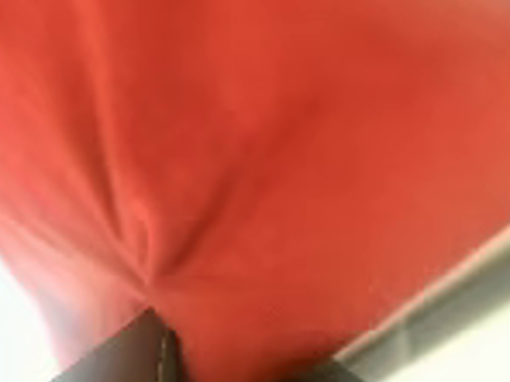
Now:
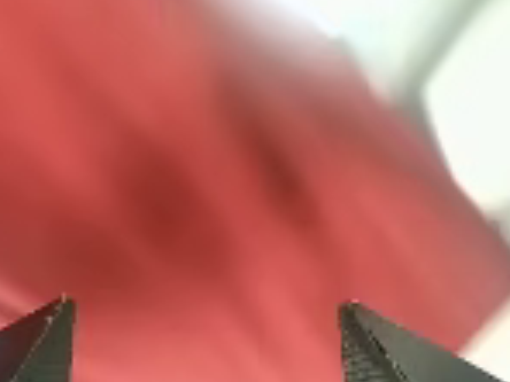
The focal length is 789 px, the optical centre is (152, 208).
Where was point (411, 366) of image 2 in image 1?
on the gripper
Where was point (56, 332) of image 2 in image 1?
on the gripper
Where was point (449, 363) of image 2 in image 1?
on the gripper
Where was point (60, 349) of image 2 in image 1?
on the gripper
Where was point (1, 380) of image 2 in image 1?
on the gripper
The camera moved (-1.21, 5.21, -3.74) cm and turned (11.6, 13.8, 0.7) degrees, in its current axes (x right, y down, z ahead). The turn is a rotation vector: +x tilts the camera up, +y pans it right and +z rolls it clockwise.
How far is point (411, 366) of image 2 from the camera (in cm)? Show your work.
In image 1: it moves with the camera, so can't triangulate
Depth by eye: about 13.2 cm
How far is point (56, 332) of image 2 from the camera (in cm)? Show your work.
In image 1: it moves with the camera, so can't triangulate
Depth by eye: about 15.3 cm
